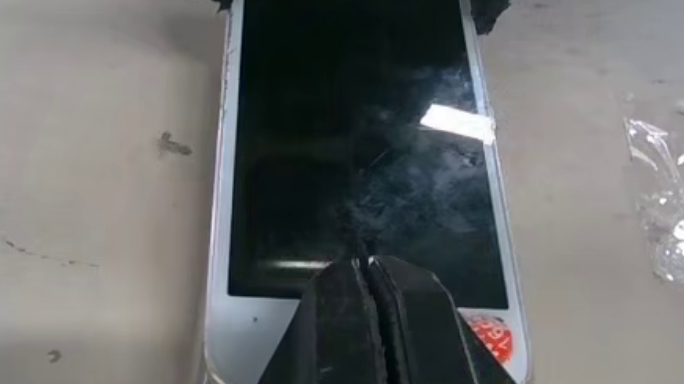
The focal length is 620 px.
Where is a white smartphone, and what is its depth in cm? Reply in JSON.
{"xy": [358, 137], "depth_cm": 12.4}
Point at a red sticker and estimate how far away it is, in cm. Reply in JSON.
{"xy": [501, 333], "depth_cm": 10.9}
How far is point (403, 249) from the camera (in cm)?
11.4
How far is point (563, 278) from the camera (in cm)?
12.8
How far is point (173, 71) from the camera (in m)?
0.135
